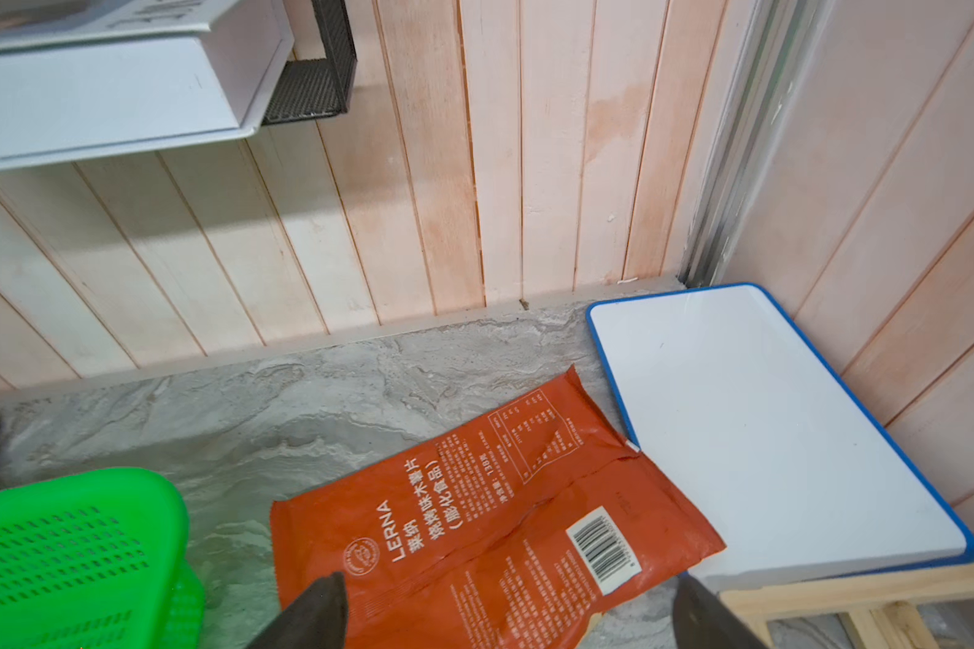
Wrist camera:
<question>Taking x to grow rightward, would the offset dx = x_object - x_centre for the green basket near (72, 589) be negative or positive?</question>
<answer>Negative</answer>
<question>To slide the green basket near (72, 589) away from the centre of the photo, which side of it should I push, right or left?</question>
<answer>Right</answer>
